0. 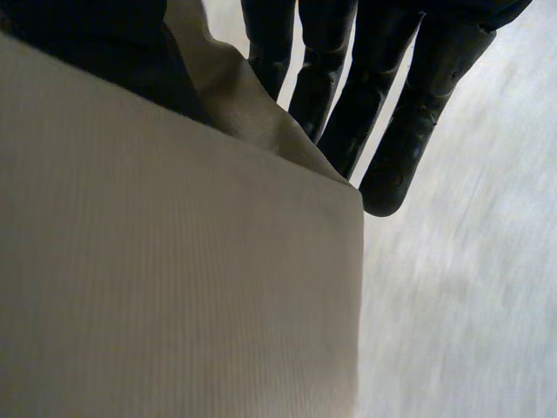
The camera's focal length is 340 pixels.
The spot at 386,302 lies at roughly 55.3 centimeters from the camera.
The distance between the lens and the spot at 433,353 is 52.0 centimeters.
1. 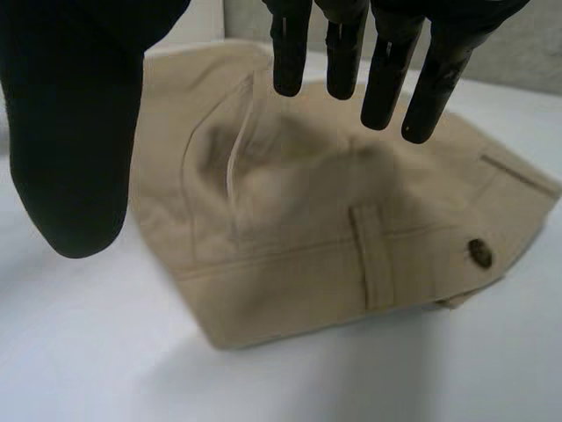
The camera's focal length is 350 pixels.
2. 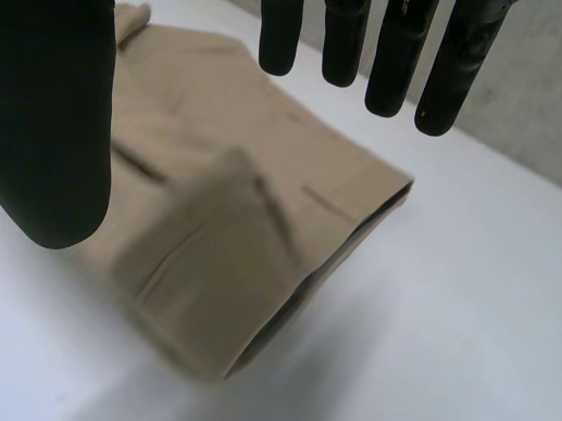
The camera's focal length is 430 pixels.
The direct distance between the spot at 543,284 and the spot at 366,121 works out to 30.5 centimeters.
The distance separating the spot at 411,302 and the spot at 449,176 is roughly 28.3 centimeters.
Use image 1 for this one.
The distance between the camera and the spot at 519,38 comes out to 59.4 centimeters.
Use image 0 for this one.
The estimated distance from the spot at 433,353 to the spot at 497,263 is 17.7 centimeters.
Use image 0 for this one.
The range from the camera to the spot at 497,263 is 54.4 centimeters.
